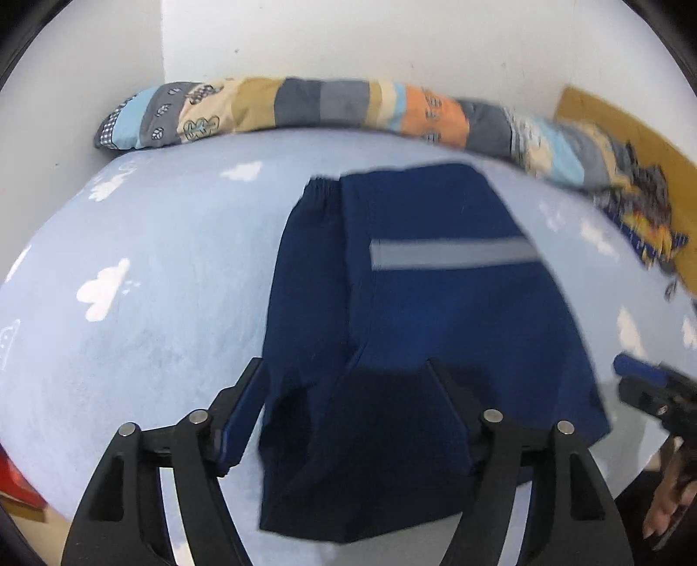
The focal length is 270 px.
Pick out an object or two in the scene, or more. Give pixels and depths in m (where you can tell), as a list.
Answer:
- wooden board (610,117)
- long patchwork bolster (304,104): 0.525 m
- light blue cloud-print bed (152,283): 0.235 m
- navy garment (435,314)
- patterned cloth (644,209)

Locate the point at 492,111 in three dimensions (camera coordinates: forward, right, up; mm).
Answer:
(515, 386, 478)

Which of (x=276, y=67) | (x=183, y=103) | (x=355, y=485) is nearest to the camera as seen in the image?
(x=355, y=485)

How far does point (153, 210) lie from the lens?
330 mm

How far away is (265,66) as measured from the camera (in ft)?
2.570

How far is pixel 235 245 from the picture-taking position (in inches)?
10.99

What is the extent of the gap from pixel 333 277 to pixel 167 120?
71.6 cm

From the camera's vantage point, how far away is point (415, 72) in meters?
0.828

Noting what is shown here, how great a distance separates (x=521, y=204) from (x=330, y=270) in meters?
0.442

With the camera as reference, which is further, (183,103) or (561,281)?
(183,103)

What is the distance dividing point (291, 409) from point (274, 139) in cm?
59.3

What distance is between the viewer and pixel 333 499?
10.2 cm

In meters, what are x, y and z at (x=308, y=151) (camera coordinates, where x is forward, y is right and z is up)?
(0.481, -0.078, 0.278)

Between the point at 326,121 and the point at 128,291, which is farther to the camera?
the point at 326,121

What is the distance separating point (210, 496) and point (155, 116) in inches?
33.55

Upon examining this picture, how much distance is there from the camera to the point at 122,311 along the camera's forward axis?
0.678 ft

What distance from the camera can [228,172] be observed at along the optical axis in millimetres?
411

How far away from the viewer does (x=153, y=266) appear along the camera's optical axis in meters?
0.251
